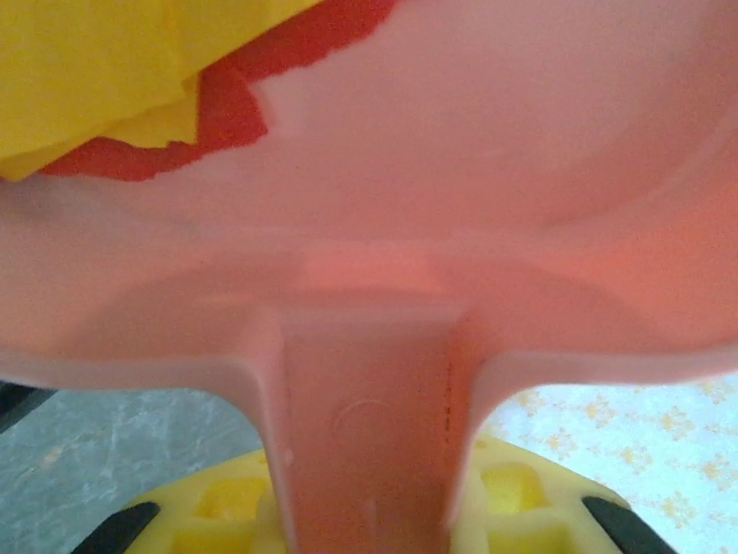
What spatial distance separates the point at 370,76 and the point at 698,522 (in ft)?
2.856

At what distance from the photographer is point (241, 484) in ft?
0.228

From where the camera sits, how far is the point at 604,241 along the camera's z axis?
7.2 centimetres

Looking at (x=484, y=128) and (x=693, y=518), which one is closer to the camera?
(x=484, y=128)

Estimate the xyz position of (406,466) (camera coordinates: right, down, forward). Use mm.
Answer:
(6, 26, 63)

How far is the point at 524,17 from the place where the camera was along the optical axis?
0.066 meters

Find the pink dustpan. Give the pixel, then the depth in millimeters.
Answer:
[497, 162], 73 millimeters

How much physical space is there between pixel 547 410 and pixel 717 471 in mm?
255

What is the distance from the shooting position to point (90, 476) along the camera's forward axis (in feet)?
1.297

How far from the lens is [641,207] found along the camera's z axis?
73 mm

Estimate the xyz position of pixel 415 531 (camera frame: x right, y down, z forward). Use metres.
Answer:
(0.008, 0.037, 0.066)

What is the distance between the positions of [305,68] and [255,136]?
1.3cm

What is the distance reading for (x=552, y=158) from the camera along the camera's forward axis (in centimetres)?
7.3

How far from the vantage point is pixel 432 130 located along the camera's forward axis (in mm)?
72

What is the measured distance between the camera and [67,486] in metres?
0.374

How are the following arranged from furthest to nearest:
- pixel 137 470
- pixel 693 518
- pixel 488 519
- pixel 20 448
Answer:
pixel 693 518, pixel 137 470, pixel 20 448, pixel 488 519

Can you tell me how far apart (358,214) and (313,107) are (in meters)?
0.018

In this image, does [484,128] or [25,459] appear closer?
[484,128]
